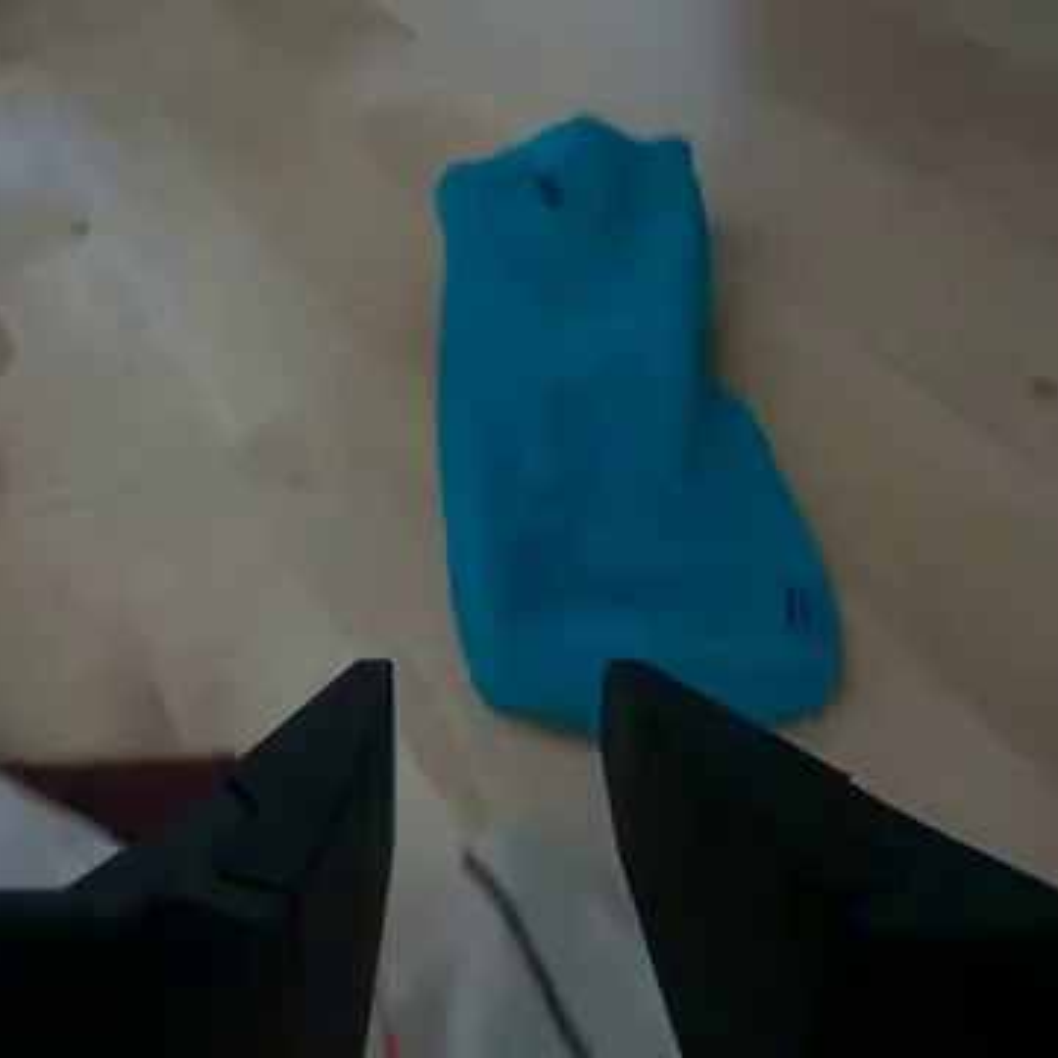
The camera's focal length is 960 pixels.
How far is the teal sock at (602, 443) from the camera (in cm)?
20.9
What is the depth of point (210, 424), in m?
0.266
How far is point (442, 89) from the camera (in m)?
0.309
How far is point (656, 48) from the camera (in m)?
0.285
